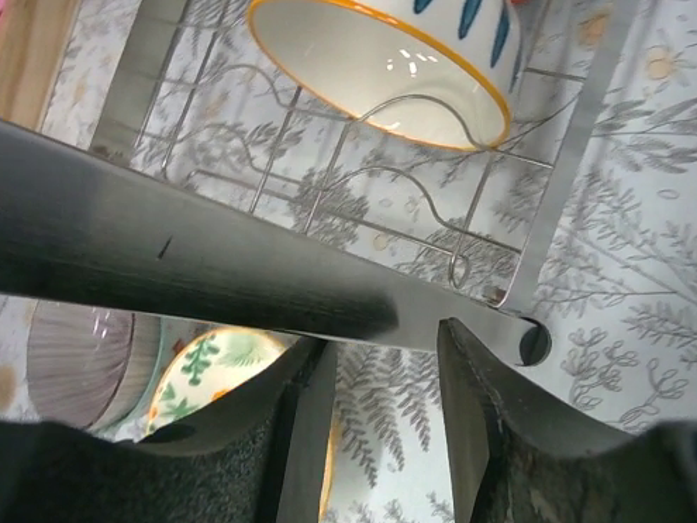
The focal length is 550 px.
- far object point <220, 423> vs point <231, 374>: point <231, 374>
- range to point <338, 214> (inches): 13.1
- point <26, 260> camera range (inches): 3.2
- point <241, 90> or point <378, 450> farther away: point <241, 90>
